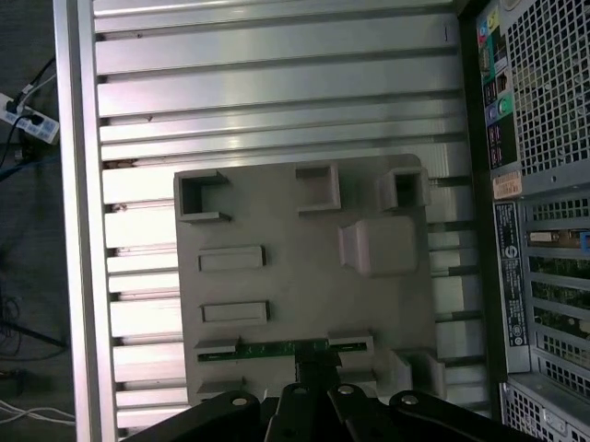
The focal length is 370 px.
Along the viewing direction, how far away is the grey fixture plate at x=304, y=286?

Roughly 311 mm from the viewpoint.

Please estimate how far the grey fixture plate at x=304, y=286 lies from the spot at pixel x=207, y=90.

Estimated: 194 mm.

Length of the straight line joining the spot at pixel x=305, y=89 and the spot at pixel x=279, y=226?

~124 mm

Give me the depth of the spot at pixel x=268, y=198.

It's about 315 mm away.

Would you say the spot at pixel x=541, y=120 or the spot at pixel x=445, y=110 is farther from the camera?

The spot at pixel x=445, y=110 is further.

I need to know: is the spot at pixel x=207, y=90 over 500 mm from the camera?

no

